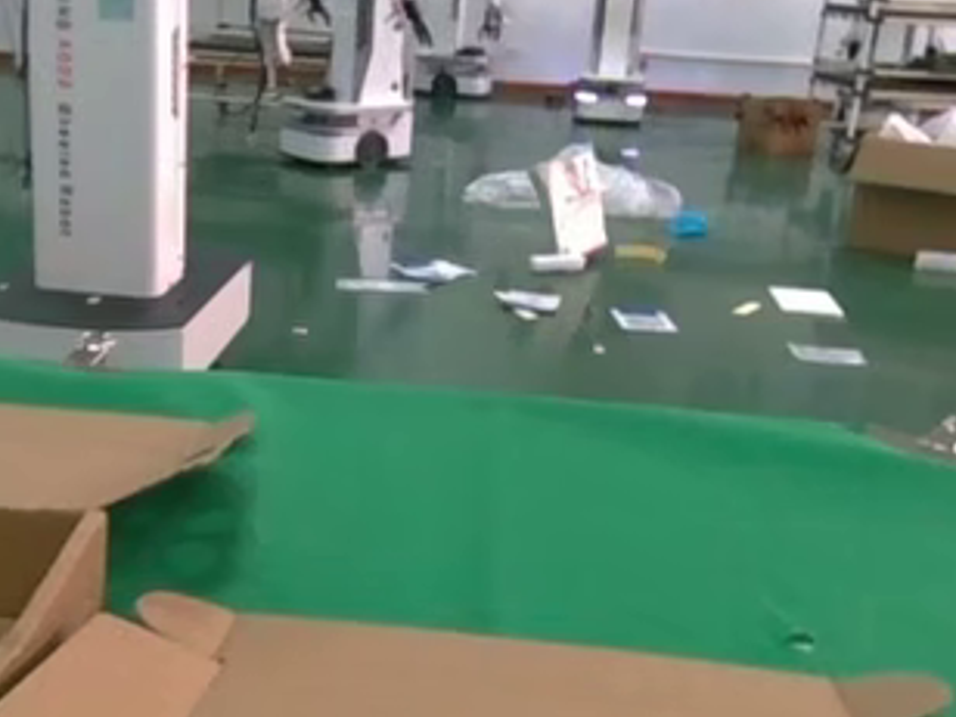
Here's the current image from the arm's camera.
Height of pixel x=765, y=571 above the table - 0 centimeters
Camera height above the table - 26 centimeters
